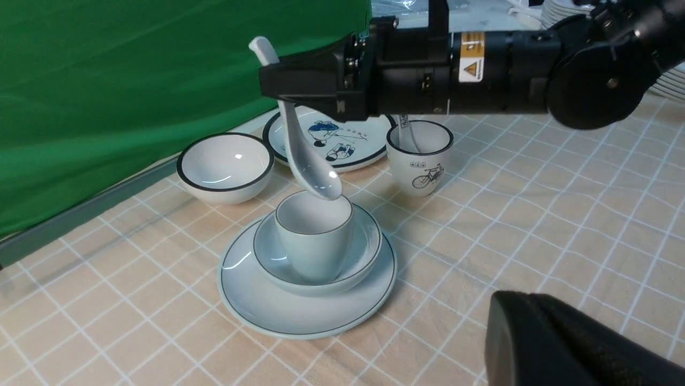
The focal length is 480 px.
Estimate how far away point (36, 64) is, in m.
0.53
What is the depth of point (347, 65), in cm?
33.7
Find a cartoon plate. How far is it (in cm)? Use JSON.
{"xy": [332, 142], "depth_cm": 69.0}
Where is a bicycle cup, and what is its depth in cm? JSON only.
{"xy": [419, 161], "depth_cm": 53.9}
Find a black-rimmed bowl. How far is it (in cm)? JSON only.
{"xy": [224, 165], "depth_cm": 61.2}
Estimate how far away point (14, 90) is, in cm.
52.0
